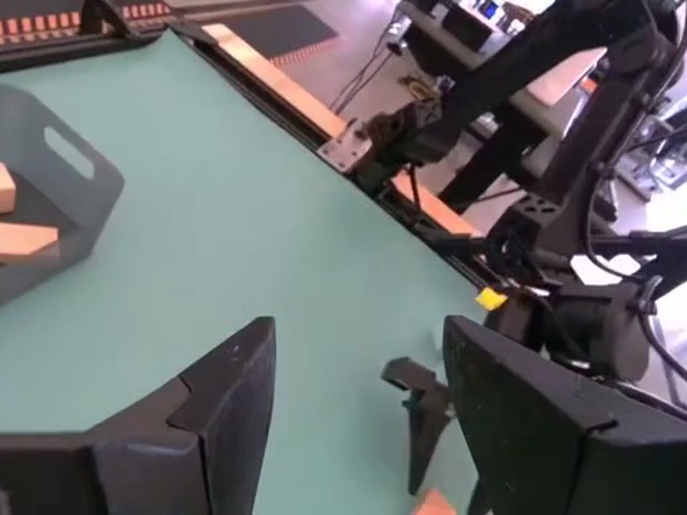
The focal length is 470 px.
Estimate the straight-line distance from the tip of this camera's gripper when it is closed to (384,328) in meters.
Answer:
0.444

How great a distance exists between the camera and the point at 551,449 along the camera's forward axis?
0.066 metres

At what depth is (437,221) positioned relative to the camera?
2.459 feet

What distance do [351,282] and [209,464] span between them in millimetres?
507

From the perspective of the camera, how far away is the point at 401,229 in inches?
27.65

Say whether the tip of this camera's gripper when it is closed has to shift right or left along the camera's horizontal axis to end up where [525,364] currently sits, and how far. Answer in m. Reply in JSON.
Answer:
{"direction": "right", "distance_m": 0.028}

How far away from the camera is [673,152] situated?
4.417 meters

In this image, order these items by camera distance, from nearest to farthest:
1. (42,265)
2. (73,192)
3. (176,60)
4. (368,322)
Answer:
(42,265) → (73,192) → (368,322) → (176,60)

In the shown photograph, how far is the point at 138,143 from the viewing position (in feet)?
1.690

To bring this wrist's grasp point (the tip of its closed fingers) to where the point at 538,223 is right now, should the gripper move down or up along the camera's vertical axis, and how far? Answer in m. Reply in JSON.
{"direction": "up", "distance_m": 0.050}

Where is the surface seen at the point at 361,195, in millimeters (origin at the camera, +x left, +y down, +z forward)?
(-26, -94, 706)

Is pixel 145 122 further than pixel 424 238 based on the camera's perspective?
No

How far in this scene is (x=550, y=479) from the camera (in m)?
0.067

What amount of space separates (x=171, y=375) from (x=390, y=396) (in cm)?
22.6

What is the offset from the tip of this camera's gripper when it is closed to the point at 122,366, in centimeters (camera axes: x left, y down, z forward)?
(17.8, 6.6, 24.4)

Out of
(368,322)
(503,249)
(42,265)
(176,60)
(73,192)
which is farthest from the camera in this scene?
(176,60)

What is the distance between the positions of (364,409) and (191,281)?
21.2 centimetres

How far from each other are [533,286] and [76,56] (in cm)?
57.6

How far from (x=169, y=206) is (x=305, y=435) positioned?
0.272 meters

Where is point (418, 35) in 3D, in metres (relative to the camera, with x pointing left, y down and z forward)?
(-0.170, -0.507, 1.071)

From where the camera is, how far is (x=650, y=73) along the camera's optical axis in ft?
1.347

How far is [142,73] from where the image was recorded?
600 millimetres

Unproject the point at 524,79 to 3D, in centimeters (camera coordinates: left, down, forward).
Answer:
(-19.7, -19.4, 51.8)

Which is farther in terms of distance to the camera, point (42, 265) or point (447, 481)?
point (447, 481)

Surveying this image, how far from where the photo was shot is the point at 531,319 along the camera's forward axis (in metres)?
0.408

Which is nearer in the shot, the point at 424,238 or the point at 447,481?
the point at 447,481

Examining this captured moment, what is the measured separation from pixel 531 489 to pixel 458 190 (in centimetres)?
110.5
